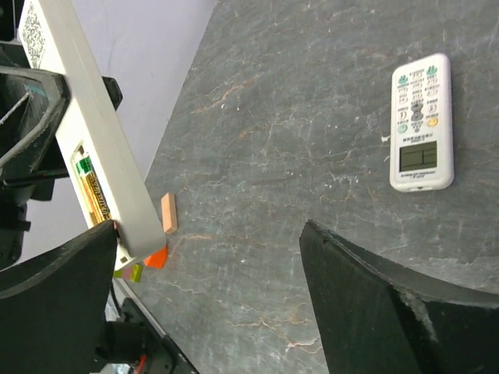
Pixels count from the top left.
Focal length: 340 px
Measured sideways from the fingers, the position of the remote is nineteen centimetres right.
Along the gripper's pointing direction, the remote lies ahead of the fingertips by seventeen centimetres.
